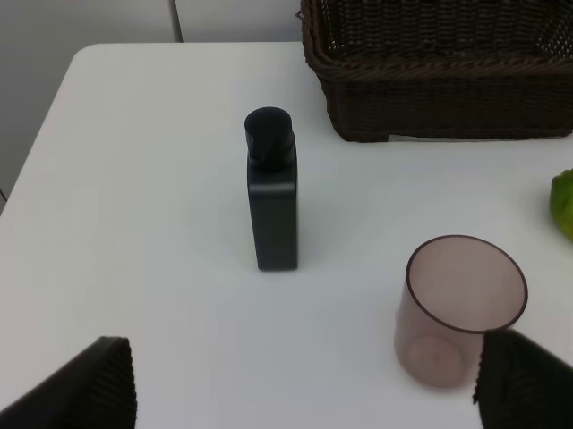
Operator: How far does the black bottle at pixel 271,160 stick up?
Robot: 13.7 cm
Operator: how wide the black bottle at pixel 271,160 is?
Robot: 3.2 cm
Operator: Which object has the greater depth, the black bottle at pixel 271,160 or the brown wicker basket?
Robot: the brown wicker basket
